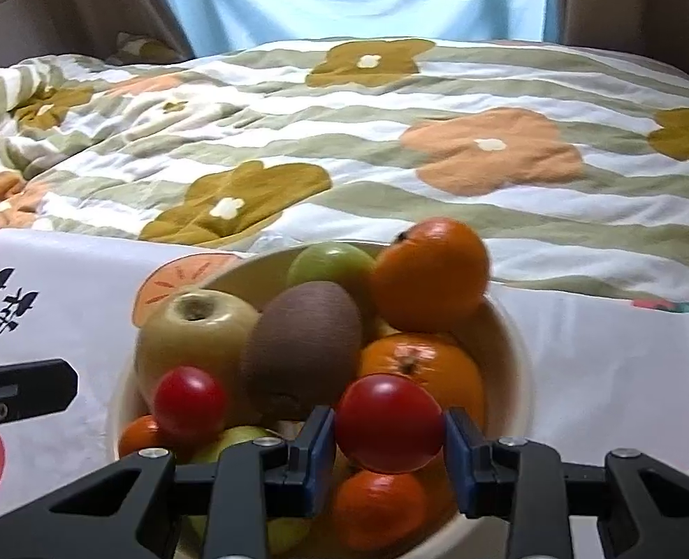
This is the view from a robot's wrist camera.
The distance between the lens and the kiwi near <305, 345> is 20.0 centimeters.
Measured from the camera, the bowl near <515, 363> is 21.9 centimeters away.
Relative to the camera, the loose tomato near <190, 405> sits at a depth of 18.7 centimeters.
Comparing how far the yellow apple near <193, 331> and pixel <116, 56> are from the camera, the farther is pixel <116, 56>.
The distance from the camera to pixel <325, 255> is 26.9 centimeters.
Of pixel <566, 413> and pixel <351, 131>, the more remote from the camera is pixel <351, 131>.
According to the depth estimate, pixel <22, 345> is 33.4 centimeters from the camera.
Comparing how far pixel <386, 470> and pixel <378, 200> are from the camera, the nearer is pixel <386, 470>.
